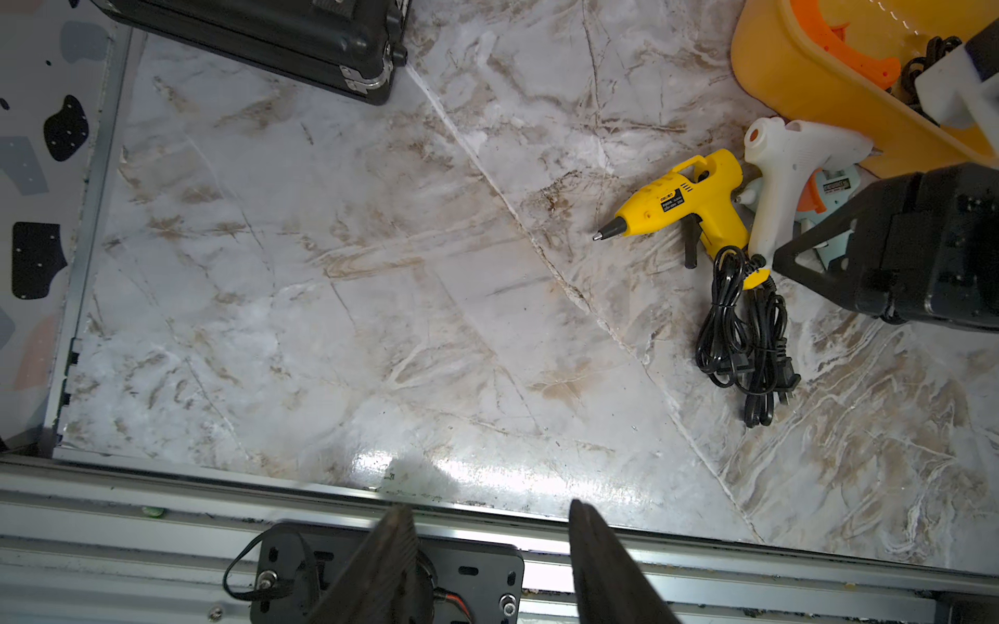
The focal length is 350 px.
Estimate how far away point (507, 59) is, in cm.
29.3
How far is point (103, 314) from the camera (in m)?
0.257
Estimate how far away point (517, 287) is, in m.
0.291
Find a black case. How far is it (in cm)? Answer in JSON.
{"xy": [331, 44], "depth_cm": 22.2}
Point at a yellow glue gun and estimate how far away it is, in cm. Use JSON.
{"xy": [674, 198], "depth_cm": 27.8}
